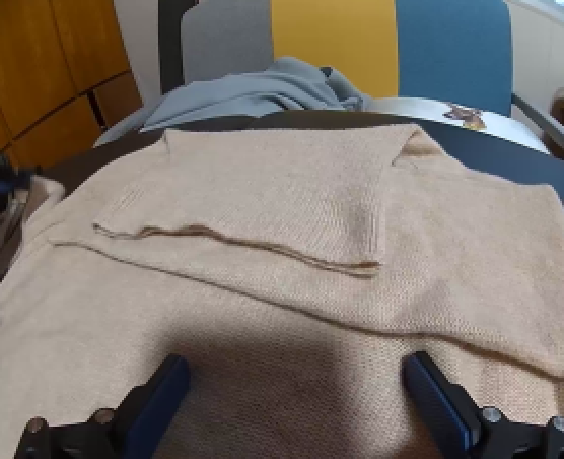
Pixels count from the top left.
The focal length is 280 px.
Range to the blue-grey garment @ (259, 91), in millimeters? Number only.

658

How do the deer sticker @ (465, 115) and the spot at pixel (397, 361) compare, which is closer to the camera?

spot at pixel (397, 361)

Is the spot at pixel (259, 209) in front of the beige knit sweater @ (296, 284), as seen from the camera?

No

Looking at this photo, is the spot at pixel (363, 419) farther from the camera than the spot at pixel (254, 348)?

No

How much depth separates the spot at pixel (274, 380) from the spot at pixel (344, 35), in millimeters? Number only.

587

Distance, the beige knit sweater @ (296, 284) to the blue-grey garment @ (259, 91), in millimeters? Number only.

660

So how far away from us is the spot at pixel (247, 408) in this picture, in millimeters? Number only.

88

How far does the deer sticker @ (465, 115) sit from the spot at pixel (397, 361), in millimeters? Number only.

649

